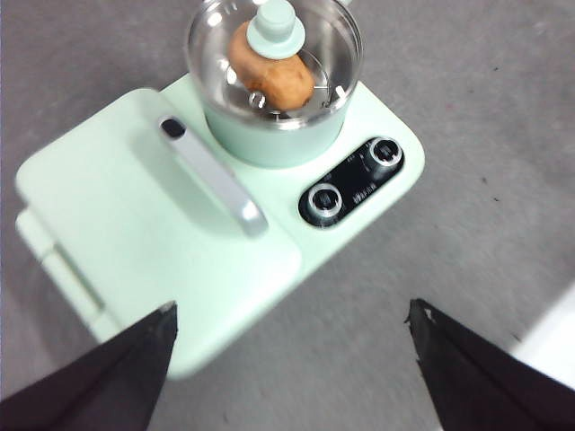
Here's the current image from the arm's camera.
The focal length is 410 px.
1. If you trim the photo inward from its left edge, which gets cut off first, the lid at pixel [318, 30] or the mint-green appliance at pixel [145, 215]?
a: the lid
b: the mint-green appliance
b
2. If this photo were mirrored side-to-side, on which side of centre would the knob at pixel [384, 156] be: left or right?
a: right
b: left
b
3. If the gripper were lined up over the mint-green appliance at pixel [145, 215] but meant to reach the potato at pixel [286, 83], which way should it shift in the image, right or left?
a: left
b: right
b
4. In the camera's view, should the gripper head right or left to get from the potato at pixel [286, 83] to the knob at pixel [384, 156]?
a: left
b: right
b
